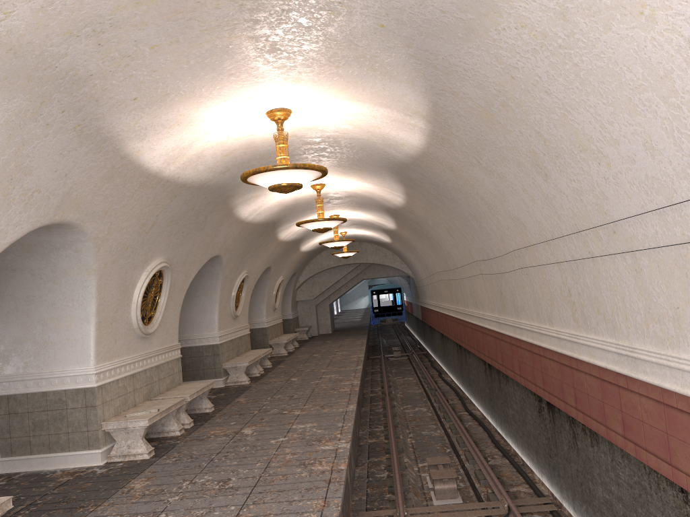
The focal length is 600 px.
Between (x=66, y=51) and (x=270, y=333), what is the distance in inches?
642

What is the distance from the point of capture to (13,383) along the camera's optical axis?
7585mm

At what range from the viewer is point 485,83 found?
453 cm

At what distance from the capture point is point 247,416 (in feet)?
31.9

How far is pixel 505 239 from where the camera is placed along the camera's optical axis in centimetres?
762

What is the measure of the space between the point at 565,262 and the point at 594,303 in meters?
0.60

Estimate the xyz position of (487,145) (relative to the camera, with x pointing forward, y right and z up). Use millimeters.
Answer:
(5714, 1363, 1079)

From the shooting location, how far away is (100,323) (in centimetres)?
770

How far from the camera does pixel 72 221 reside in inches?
247

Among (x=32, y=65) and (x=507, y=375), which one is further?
(x=507, y=375)

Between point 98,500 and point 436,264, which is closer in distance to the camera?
point 98,500

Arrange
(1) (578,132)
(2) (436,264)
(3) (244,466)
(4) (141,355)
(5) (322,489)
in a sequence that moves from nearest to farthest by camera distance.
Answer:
(1) (578,132), (5) (322,489), (3) (244,466), (4) (141,355), (2) (436,264)

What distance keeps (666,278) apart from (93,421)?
21.9 ft

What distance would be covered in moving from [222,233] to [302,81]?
19.6 ft

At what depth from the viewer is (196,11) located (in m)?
4.37

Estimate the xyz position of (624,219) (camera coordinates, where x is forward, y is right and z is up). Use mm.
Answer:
(4173, 1955, 275)

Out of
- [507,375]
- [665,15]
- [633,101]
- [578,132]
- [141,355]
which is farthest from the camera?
[507,375]

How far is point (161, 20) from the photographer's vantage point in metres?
4.37

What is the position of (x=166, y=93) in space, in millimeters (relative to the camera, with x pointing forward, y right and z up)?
(5576, -1669, 1537)

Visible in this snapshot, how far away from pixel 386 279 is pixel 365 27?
190ft

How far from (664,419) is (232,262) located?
412 inches

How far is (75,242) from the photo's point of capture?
270 inches

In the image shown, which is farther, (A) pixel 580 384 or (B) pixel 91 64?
(A) pixel 580 384
